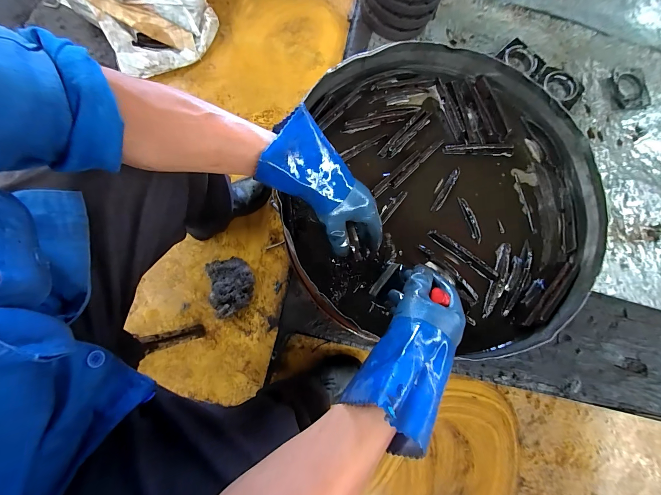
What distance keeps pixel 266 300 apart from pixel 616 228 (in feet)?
3.710

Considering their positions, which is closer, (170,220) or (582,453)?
(170,220)

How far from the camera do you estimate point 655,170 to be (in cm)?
98.5

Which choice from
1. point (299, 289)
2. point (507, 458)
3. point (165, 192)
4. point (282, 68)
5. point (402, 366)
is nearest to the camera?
point (402, 366)

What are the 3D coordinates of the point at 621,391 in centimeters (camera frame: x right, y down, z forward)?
(83.0, 41.1, 82.1)

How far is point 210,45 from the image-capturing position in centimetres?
101.1

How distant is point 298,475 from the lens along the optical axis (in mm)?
251

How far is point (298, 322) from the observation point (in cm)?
81.9

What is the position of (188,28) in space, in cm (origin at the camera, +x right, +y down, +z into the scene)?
(-47.9, -73.8, 97.0)

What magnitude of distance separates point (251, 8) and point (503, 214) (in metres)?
1.166

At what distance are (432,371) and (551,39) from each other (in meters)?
1.385

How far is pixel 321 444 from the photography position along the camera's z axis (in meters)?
0.266

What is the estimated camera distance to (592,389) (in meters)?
0.815

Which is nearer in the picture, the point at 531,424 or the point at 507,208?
the point at 507,208

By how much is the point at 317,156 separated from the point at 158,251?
313 mm

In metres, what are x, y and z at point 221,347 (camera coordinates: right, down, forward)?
(-0.306, 0.281, 0.805)

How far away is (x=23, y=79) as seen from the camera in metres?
0.219

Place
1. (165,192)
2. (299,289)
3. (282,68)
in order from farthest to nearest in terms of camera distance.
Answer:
1. (282,68)
2. (299,289)
3. (165,192)

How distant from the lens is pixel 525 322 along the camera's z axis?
474 millimetres

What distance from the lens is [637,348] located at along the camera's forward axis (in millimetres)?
850

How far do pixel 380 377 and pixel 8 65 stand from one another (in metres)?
0.386

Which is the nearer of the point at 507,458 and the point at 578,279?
the point at 578,279

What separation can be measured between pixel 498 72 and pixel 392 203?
352 mm
